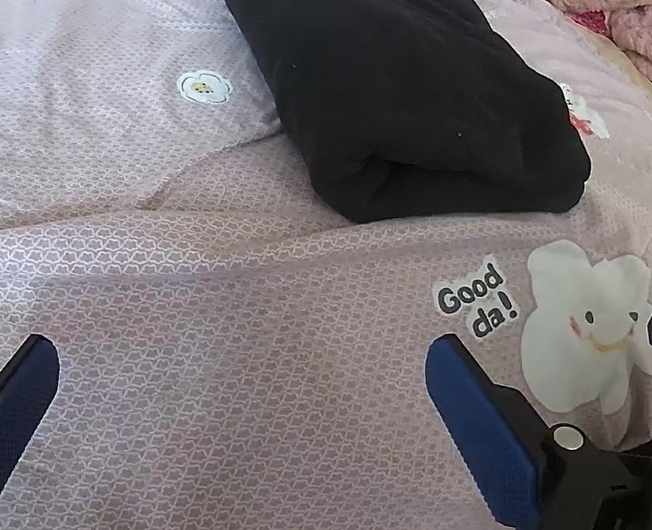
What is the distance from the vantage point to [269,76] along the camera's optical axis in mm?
235

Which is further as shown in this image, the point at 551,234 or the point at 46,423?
the point at 551,234

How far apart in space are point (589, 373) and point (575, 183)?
116 mm

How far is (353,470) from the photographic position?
0.144 metres

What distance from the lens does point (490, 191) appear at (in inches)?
9.04

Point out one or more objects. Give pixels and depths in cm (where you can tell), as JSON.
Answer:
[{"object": "lilac printed bedspread", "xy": [64, 220], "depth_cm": 14.6}, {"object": "black garment", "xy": [395, 87], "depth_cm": 20.2}, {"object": "fuzzy pink garment", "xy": [645, 21]}]

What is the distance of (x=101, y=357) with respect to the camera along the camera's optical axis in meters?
0.136

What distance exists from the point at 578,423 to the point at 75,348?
0.225 m

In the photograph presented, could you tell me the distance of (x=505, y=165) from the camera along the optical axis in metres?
0.220

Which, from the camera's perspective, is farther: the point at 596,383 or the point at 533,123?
the point at 533,123

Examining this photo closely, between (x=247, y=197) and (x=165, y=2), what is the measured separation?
0.707 feet

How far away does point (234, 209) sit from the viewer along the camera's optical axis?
19.8cm

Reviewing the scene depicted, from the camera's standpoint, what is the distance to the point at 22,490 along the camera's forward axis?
103mm

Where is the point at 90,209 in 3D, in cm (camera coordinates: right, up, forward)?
(-9.8, 2.2, 17.0)

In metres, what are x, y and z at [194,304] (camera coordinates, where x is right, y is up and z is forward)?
(-0.047, -0.015, 0.159)

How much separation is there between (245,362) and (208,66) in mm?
205

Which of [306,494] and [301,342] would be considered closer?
[306,494]

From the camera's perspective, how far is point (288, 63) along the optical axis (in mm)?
214
